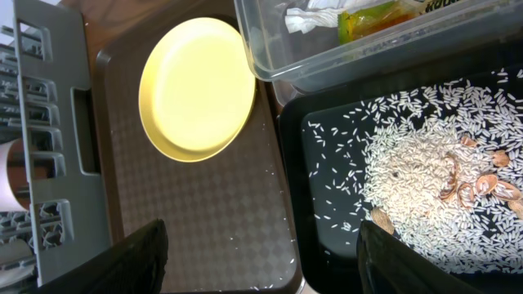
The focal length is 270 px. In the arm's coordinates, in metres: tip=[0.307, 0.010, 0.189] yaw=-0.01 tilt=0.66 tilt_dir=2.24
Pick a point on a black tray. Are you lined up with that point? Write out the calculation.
Black tray: pixel (333, 276)
Where the gripper would land, going straight down: (343, 191)
Gap right in the image ≈ -0.011 m
Gap up in the image ≈ -0.087 m
Image right, in the arm's axes = (cos(yaw), sin(yaw)) = (cos(-0.01), sin(-0.01)) = (1.000, -0.010)
Image up, in the arm's axes = (-sin(yaw), cos(yaw)) = (0.010, 1.000)
Move = gap right × image right + gap up × image up = -0.011 × (1.000, -0.010) + (-0.087) × (0.010, 1.000) = (-0.012, -0.087) m
New position = tip + move = (0.307, 0.010) + (-0.012, -0.087) = (0.295, -0.077) m
Distance to move = √((-0.012)² + (-0.087)²) = 0.088 m
Lined up (within 0.02 m)? 0.088 ≥ 0.02, so no
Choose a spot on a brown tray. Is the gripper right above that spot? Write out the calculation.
Brown tray: pixel (218, 199)
Where the gripper would land, going straight down: (343, 191)
Gap right in the image ≈ -0.153 m
Gap up in the image ≈ -0.019 m
Image right, in the arm's axes = (cos(yaw), sin(yaw)) = (cos(-0.01), sin(-0.01)) = (1.000, -0.010)
Image up, in the arm's axes = (-sin(yaw), cos(yaw)) = (0.010, 1.000)
Move = gap right × image right + gap up × image up = -0.153 × (1.000, -0.010) + (-0.019) × (0.010, 1.000) = (-0.153, -0.017) m
New position = tip + move = (0.307, 0.010) + (-0.153, -0.017) = (0.154, -0.007) m
Distance to move = √((-0.153)² + (-0.017)²) = 0.154 m
Lined up (within 0.02 m)? 0.154 ≥ 0.02, so no
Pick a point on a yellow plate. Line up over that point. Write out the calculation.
Yellow plate: pixel (197, 82)
Where the gripper would land, going straight down: (343, 191)
Gap right in the image ≈ -0.187 m
Gap up in the image ≈ 0.135 m
Image right, in the arm's axes = (cos(yaw), sin(yaw)) = (cos(-0.01), sin(-0.01)) = (1.000, -0.010)
Image up, in the arm's axes = (-sin(yaw), cos(yaw)) = (0.010, 1.000)
Move = gap right × image right + gap up × image up = -0.187 × (1.000, -0.010) + 0.135 × (0.010, 1.000) = (-0.186, 0.137) m
New position = tip + move = (0.307, 0.010) + (-0.186, 0.137) = (0.121, 0.147) m
Distance to move = √((-0.186)² + 0.137²) = 0.231 m
Lined up before the move (within 0.02 m)? 0.231 ≥ 0.02, so no
